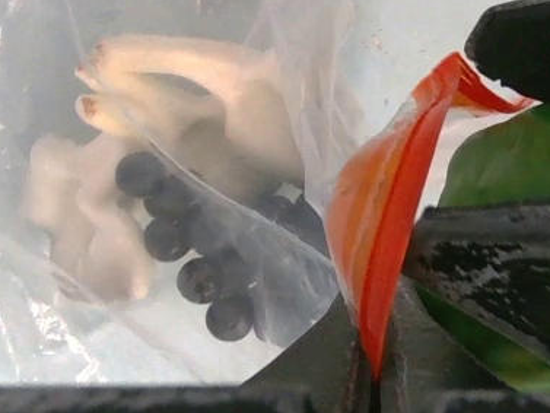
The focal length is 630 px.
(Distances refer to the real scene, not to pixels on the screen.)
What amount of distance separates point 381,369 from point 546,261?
0.028 metres

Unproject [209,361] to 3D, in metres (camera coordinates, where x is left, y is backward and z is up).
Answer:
(0.034, -0.362, -0.086)

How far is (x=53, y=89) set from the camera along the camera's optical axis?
29.4cm

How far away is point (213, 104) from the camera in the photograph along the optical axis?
0.309 metres

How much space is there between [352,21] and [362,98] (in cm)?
3.8

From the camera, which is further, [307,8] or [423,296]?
[307,8]

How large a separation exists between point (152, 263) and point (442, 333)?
10.09 inches

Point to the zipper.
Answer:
(384, 209)

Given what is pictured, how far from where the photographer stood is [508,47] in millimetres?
114

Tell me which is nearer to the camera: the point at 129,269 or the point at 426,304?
the point at 426,304

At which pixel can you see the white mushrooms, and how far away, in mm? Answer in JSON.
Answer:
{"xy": [180, 114], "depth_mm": 308}

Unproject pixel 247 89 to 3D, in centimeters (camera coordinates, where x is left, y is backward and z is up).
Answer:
(1.2, -30.9, 5.6)

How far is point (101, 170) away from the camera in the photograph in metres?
0.313

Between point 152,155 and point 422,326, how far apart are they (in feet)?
0.761

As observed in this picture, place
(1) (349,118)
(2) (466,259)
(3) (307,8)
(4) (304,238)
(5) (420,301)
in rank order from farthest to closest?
(4) (304,238) > (1) (349,118) > (3) (307,8) > (5) (420,301) > (2) (466,259)

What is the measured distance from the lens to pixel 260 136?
1.055ft

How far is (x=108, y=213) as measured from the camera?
0.322m

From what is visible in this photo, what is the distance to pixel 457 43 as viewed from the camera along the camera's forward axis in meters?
0.312

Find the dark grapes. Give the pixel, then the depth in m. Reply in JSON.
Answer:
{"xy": [202, 267], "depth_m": 0.345}

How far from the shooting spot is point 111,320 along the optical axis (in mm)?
343
